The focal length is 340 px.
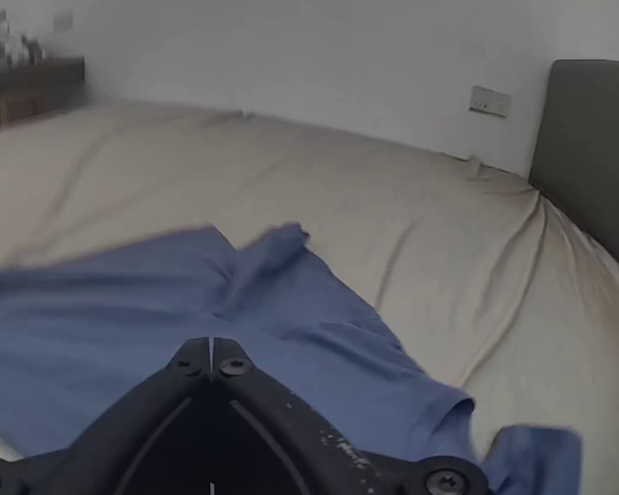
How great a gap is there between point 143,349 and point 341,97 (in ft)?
4.11

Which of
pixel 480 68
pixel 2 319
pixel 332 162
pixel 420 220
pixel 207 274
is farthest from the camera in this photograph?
pixel 480 68

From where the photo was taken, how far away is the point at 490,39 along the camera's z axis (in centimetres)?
106.0

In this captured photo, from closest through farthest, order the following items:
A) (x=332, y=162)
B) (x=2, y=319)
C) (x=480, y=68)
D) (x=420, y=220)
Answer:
(x=2, y=319) → (x=420, y=220) → (x=332, y=162) → (x=480, y=68)

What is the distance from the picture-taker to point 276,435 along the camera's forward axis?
2.73 inches

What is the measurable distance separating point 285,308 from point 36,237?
37.7 cm

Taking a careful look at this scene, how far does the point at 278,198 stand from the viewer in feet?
2.16

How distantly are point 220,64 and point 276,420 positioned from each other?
152.0cm

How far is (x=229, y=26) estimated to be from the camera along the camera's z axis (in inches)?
47.12

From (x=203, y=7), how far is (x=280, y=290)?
137.4 cm

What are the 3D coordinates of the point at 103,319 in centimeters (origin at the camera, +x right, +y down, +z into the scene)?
(-21.6, 8.6, 31.5)

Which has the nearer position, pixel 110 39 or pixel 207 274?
pixel 207 274

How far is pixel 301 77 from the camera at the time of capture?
4.173 ft

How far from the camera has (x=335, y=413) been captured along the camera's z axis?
27.6 centimetres

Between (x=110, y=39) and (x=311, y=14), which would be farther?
(x=110, y=39)

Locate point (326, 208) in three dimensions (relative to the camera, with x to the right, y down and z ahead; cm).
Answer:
(3.4, -7.4, 65.5)

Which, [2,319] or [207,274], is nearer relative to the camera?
[2,319]

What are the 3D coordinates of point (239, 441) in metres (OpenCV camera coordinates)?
(-0.015, 0.050, 0.078)

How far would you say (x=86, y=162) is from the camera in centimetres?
63.6

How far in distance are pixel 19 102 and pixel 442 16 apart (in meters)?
1.92

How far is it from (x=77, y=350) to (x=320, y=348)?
9.76 inches

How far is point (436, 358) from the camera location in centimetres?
38.0

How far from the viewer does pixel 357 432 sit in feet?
0.86
